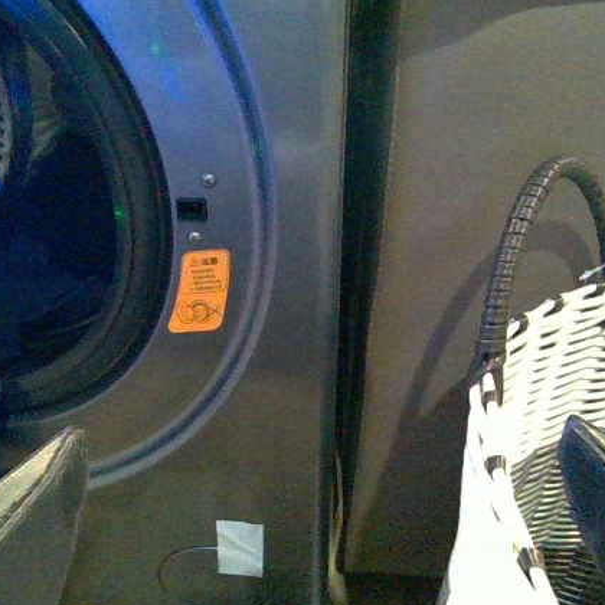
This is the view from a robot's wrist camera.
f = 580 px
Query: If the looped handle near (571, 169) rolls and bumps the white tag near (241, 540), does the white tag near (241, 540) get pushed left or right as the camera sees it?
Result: left
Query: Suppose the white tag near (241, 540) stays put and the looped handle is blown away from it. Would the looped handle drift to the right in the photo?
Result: yes
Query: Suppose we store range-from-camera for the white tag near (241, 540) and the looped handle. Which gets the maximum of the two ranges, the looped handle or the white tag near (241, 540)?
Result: the white tag
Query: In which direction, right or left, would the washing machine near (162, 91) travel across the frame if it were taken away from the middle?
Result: left
